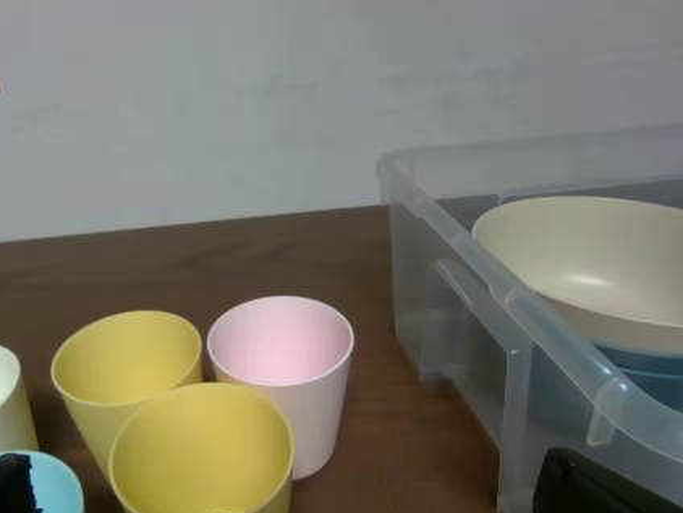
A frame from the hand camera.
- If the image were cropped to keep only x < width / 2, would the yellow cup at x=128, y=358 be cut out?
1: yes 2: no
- 2
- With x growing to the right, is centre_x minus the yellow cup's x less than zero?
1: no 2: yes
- 1
